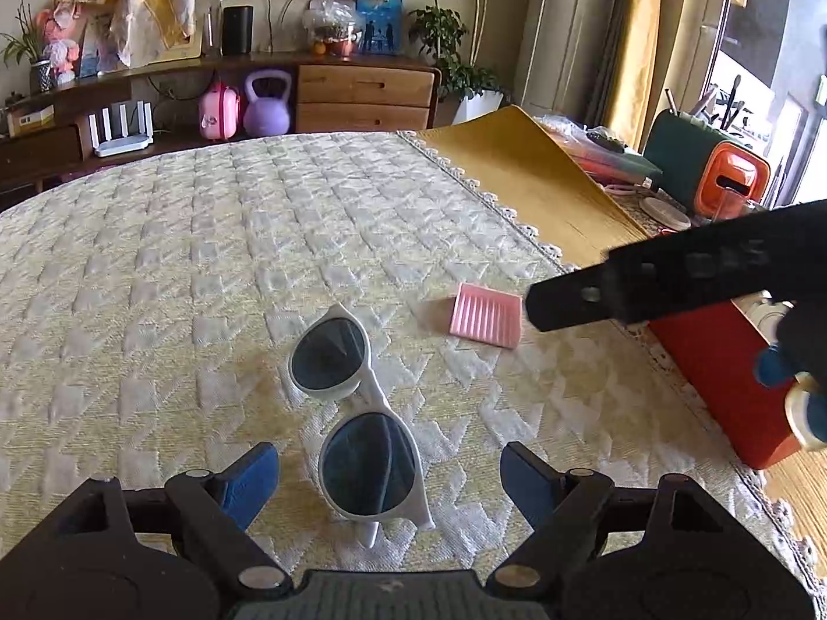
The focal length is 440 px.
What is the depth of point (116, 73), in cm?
117.3
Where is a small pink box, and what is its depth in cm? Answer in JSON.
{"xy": [487, 315], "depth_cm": 26.6}
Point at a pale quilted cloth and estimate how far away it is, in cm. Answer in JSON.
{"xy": [121, 323], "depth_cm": 22.8}
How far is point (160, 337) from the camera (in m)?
0.224
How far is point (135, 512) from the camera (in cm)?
7.8
